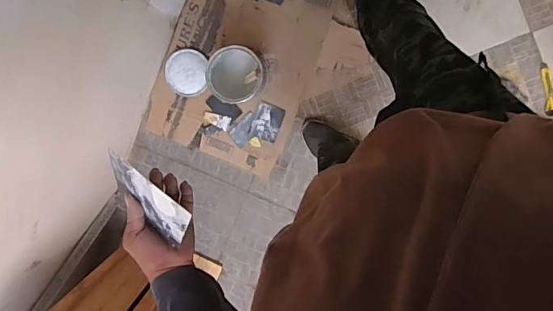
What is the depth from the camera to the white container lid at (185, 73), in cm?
149.6
